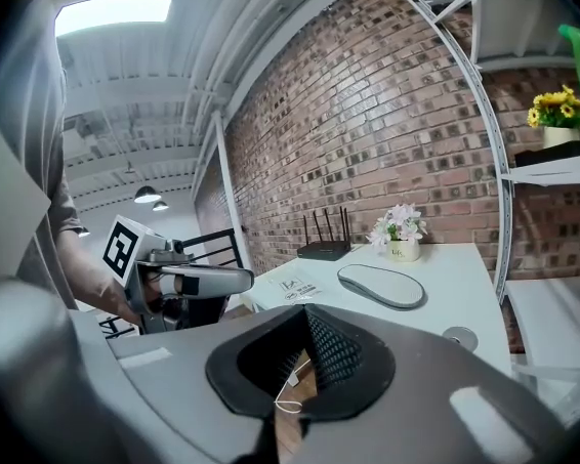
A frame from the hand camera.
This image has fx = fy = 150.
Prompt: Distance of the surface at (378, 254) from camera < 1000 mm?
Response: Yep

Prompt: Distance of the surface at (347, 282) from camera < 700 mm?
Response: Yep

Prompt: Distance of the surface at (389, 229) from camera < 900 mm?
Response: Yep

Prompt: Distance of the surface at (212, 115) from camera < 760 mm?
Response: Nope

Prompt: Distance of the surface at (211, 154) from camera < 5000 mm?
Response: Yep

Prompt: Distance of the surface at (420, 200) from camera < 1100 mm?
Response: Yep

